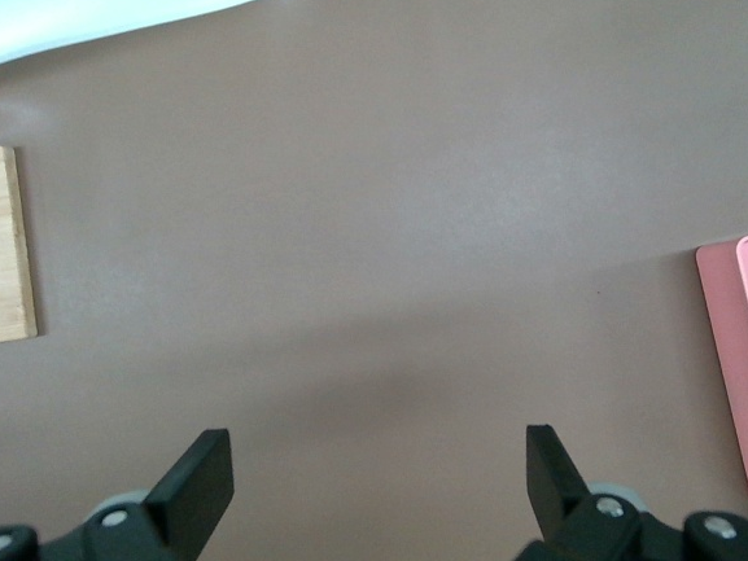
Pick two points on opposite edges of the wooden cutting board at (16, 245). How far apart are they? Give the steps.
Actual size ≈ 21.4 cm
Edge pixels: (16, 167), (16, 338)
Size in pixels = 338 - 167 = 171 px
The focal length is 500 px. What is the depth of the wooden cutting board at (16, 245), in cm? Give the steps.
Distance = focal length × actual size / size in pixels = 500 × 21.4 / 171 = 62.6 cm
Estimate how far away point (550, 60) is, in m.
0.59
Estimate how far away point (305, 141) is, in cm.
60.6
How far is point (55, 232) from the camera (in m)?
0.62
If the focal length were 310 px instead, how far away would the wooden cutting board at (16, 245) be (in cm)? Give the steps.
Distance = focal length × actual size / size in pixels = 310 × 21.4 / 171 = 38.8 cm
